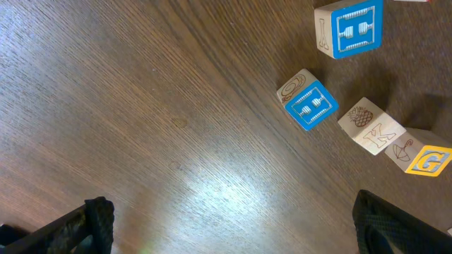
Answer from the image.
Query: Sideways bump of the cube located at [419, 151] with the gripper: leading edge is right or left, camera view?
Result: Right.
Query: Which image direction, right or left, takes a centred tool toward the plain wooden block located at [371, 127]?
Result: Right.
Query: If the next step is backing off from the cube located at [419, 151], which way, left or right in the camera image, should the gripper head?
Result: Left.
Query: Suppose the image is mirrored so that its left and right trade places. Is the plain wooden block located at [371, 127] then on the right or left side?
Result: Left.
